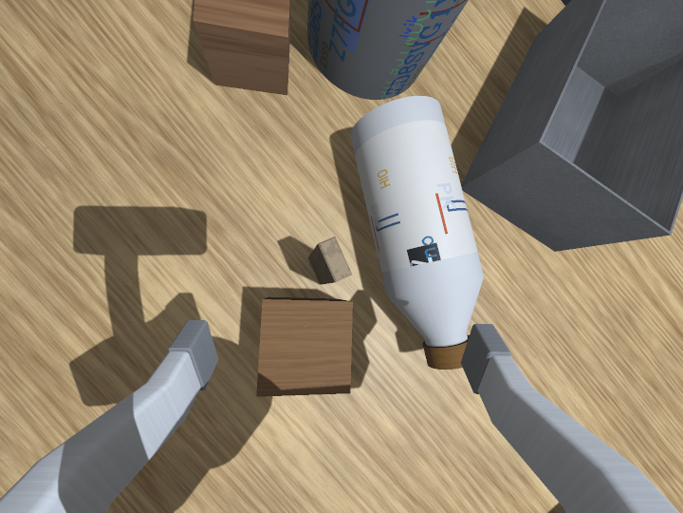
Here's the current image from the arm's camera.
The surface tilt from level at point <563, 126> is 0°.
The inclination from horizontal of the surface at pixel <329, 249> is 0°.
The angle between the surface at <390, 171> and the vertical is 46°.
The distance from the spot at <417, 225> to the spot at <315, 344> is 8.5 cm.
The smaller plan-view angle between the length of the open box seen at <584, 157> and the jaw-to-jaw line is 61°.
